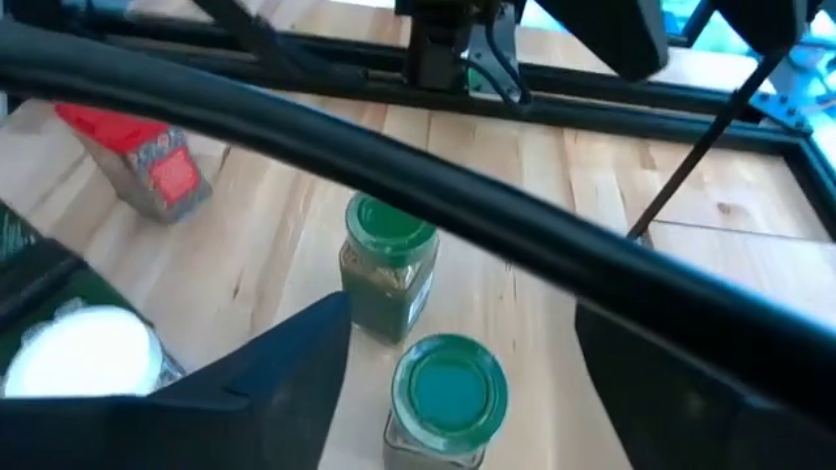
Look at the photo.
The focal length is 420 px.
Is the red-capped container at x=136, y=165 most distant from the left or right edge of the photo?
Right
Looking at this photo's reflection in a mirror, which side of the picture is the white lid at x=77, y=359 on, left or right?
Right
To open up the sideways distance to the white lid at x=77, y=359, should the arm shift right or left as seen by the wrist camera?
Right
